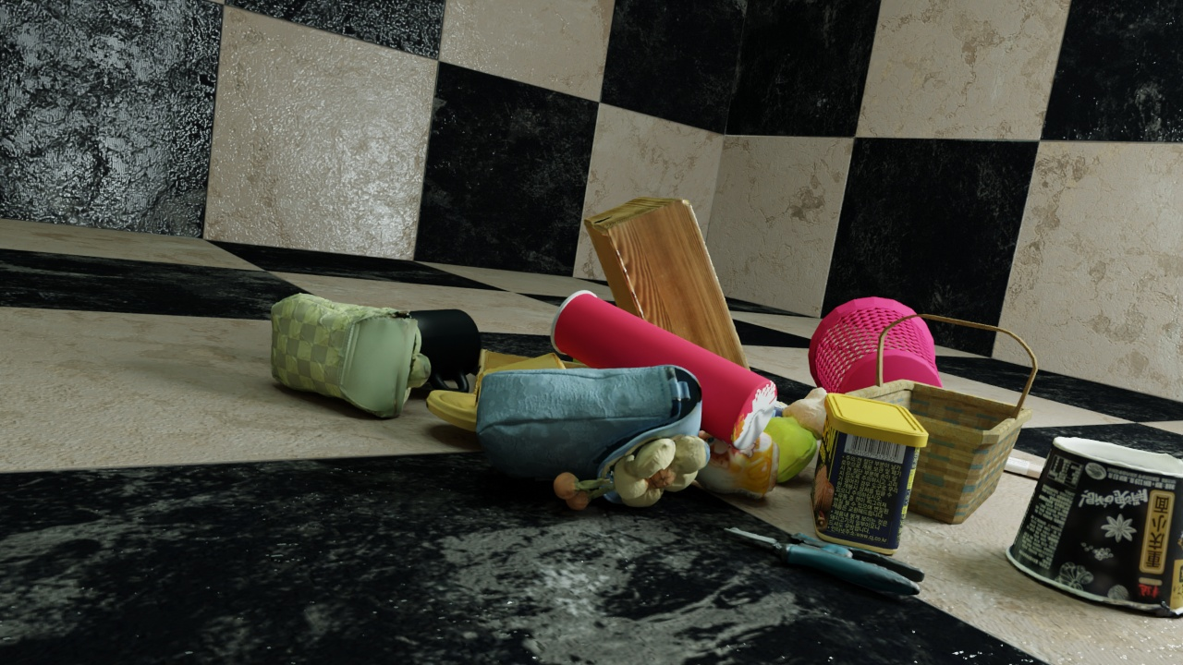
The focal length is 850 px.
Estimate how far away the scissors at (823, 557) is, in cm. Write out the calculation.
Opposite edges: (727, 528), (920, 591)
Actual span parallel to the image plane ≈ 15.3 cm
Apparent span = sqrt((920 - 727)^2 + (591 - 528)^2) = 203 px
Depth = focal length * actual span / apparent span = 850 * 15.3 / 203 = 64.1 cm
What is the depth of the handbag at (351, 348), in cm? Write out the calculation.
Opposite edges: (271, 341), (431, 370)
Actual span parallel to the image plane ≈ 17.6 cm
Apparent span = sqrt((431 - 271)^2 + (370 - 341)^2) = 163 px
Depth = focal length * actual span / apparent span = 850 * 17.6 / 163 = 91.8 cm
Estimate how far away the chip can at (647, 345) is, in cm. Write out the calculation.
Opposite edges: (558, 311), (768, 422)
Actual span parallel to the image plane ≈ 22.4 cm
Apparent span = sqrt((768 - 558)^2 + (422 - 311)^2) = 238 px
Depth = focal length * actual span / apparent span = 850 * 22.4 / 238 = 80.0 cm
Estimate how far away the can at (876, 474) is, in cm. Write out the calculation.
Opposite edges: (881, 401), (848, 546)
Actual span parallel to the image plane ≈ 13.1 cm
Apparent span = sqrt((881 - 848)^2 + (546 - 401)^2) = 149 px
Depth = focal length * actual span / apparent span = 850 * 13.1 / 149 = 74.7 cm
